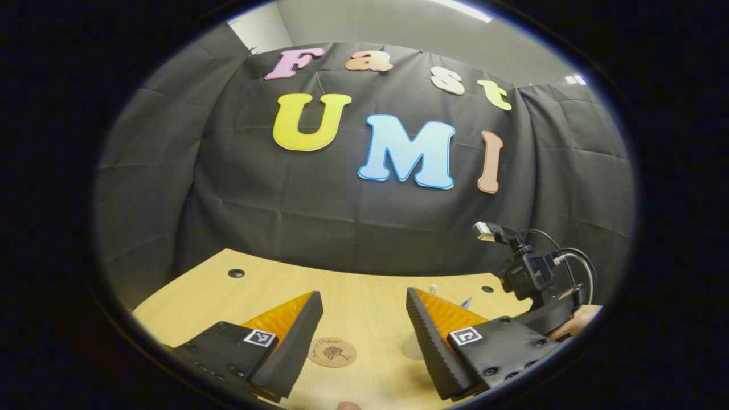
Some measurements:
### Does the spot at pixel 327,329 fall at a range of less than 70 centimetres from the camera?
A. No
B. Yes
B. Yes

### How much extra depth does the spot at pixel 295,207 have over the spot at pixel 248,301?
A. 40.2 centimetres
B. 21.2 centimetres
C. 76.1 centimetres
A. 40.2 centimetres

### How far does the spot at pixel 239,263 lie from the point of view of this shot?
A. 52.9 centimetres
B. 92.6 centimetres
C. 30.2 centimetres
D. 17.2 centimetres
A. 52.9 centimetres

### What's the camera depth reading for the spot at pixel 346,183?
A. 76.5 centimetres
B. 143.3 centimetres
A. 76.5 centimetres

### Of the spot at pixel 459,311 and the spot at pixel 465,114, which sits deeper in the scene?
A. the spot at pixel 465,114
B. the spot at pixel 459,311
A. the spot at pixel 465,114

